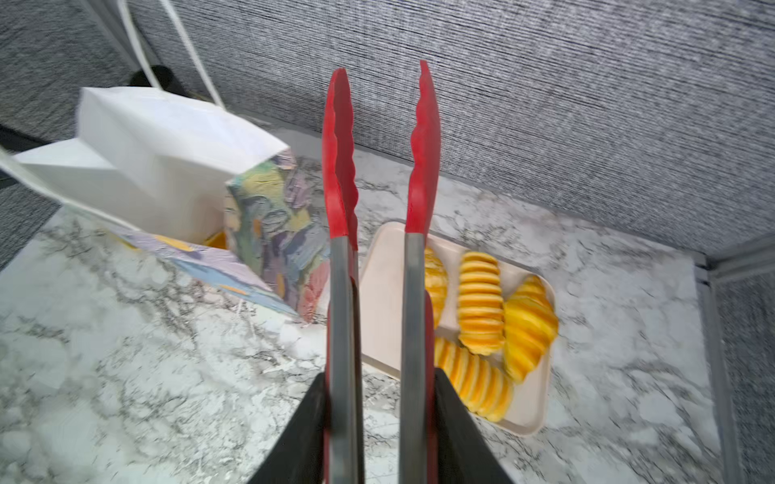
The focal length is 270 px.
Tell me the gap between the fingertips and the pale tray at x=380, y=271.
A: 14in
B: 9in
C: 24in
A
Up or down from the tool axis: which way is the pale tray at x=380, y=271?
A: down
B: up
A
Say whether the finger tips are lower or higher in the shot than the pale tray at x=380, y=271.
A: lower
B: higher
A
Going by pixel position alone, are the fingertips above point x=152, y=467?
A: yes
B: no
A
